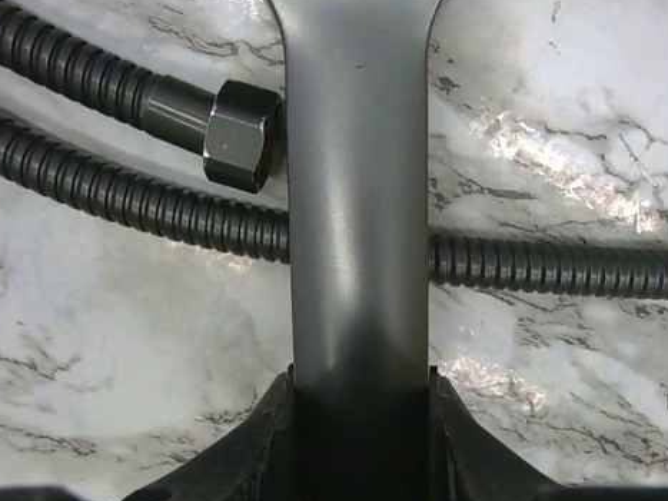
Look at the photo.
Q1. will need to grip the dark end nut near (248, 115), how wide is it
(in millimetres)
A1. Close to 15 mm.

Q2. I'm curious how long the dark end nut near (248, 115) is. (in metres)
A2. I'd put the dark end nut near (248, 115) at 0.022 m.

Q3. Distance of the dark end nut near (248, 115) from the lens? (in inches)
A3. Somewhere near 4.8 in.

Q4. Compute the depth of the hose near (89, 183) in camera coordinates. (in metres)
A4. 0.134 m or so.

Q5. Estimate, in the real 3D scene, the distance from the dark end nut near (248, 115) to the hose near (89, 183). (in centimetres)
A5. I'd say 4.5 cm.

